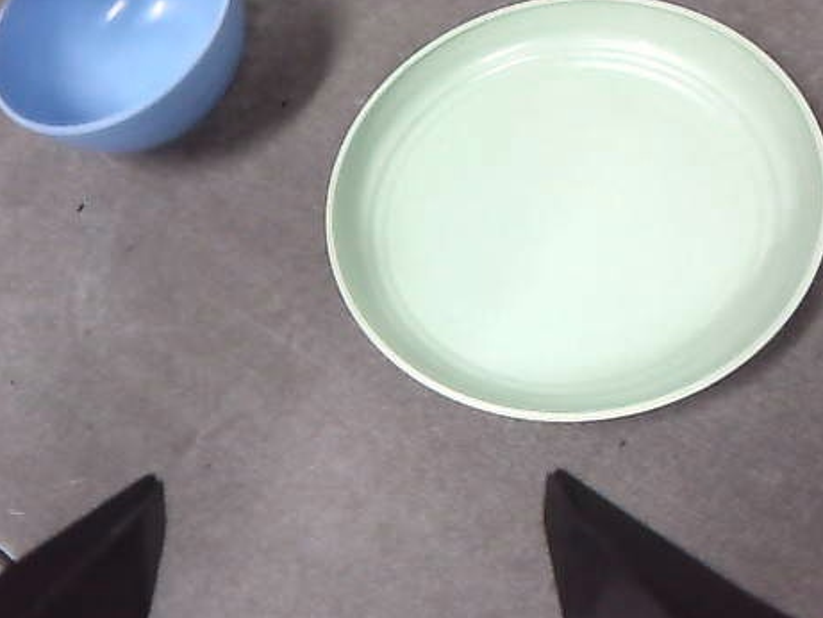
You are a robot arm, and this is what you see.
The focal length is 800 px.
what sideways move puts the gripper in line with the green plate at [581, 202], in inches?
right: 4 inches

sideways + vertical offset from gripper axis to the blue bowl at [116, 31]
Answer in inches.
left: 5 inches, up: 2 inches

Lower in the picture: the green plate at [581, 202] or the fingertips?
the fingertips

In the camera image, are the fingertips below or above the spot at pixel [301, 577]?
above

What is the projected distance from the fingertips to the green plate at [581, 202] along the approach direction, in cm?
24 centimeters

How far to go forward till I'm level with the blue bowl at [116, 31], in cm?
38 centimeters

